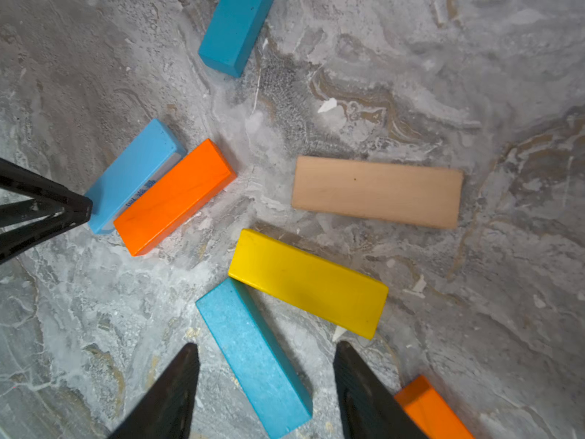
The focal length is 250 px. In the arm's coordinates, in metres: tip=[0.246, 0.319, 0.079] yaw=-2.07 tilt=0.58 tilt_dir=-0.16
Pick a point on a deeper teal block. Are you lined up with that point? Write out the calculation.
Deeper teal block: at (276, 393)
Going straight down, the gripper lands at: (292, 309)
Gap right in the picture ≈ -0.007 m
Gap up in the picture ≈ -0.043 m
Picture right, in the arm's axes = (cos(yaw), sin(yaw)) = (cos(-2.07), sin(-2.07)) = (-0.479, -0.878)
Picture up, in the arm's axes = (-sin(yaw), cos(yaw)) = (0.878, -0.479)
Move = gap right × picture right + gap up × picture up = -0.007 × (-0.479, -0.878) + (-0.043) × (0.878, -0.479) = (-0.034, 0.027) m
Target = tip + move = (0.246, 0.319) + (-0.034, 0.027) = (0.212, 0.346) m
Distance to move = √((-0.034)² + 0.027²) = 0.043 m
Lined up (within 0.02 m)? 0.043 ≥ 0.02, so no
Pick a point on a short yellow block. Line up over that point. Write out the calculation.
Short yellow block: at (316, 284)
Going straight down, the gripper lands at: (292, 309)
Gap right in the picture ≈ 0.015 m
Gap up in the picture ≈ 0.018 m
Picture right, in the arm's axes = (cos(yaw), sin(yaw)) = (cos(-2.07), sin(-2.07)) = (-0.479, -0.878)
Picture up, in the arm's axes = (-sin(yaw), cos(yaw)) = (0.878, -0.479)
Move = gap right × picture right + gap up × picture up = 0.015 × (-0.479, -0.878) + 0.018 × (0.878, -0.479) = (0.009, -0.022) m
Target = tip + move = (0.246, 0.319) + (0.009, -0.022) = (0.255, 0.297) m
Distance to move = √(0.009² + (-0.022)²) = 0.024 m
Lined up before the move (within 0.02 m)? 0.024 ≥ 0.02, so no
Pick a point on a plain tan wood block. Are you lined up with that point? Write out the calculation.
Plain tan wood block: at (384, 191)
Going straight down, the gripper lands at: (292, 309)
Gap right in the picture ≈ 0.054 m
Gap up in the picture ≈ 0.068 m
Picture right, in the arm's axes = (cos(yaw), sin(yaw)) = (cos(-2.07), sin(-2.07)) = (-0.479, -0.878)
Picture up, in the arm's axes = (-sin(yaw), cos(yaw)) = (0.878, -0.479)
Move = gap right × picture right + gap up × picture up = 0.054 × (-0.479, -0.878) + 0.068 × (0.878, -0.479) = (0.034, -0.080) m
Target = tip + move = (0.246, 0.319) + (0.034, -0.080) = (0.280, 0.239) m
Distance to move = √(0.034² + (-0.080)²) = 0.087 m
Lined up (within 0.02 m)? 0.087 ≥ 0.02, so no
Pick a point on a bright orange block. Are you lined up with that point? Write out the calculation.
Bright orange block: at (203, 173)
Going straight down, the gripper lands at: (292, 309)
Gap right in the picture ≈ -0.058 m
Gap up in the picture ≈ 0.083 m
Picture right, in the arm's axes = (cos(yaw), sin(yaw)) = (cos(-2.07), sin(-2.07)) = (-0.479, -0.878)
Picture up, in the arm's axes = (-sin(yaw), cos(yaw)) = (0.878, -0.479)
Move = gap right × picture right + gap up × picture up = -0.058 × (-0.479, -0.878) + 0.083 × (0.878, -0.479) = (0.101, 0.011) m
Target = tip + move = (0.246, 0.319) + (0.101, 0.011) = (0.347, 0.330) m
Distance to move = √(0.101² + 0.011²) = 0.102 m
Lined up (within 0.02 m)? 0.102 ≥ 0.02, so no
